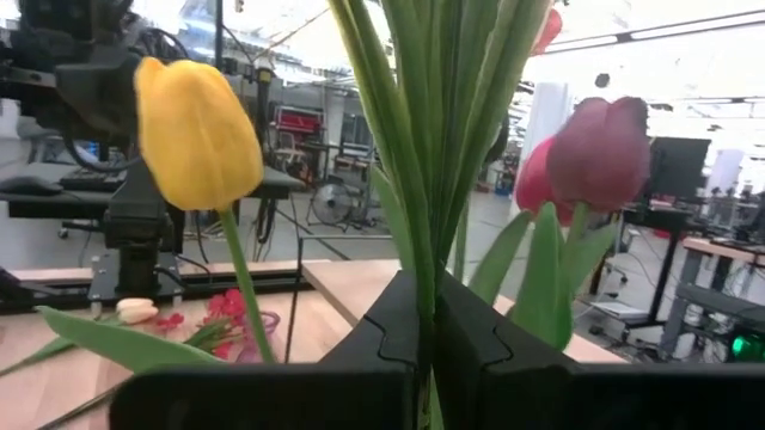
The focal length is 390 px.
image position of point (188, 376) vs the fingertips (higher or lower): Lower.
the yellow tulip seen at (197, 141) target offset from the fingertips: Left: 7 cm, then up: 4 cm, then forward: 2 cm.
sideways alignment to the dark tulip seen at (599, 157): Right: 7 cm.
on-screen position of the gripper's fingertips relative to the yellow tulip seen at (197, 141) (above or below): Below.
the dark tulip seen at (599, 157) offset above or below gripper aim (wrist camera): Up: 3 cm.
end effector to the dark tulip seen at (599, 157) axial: 4 cm.
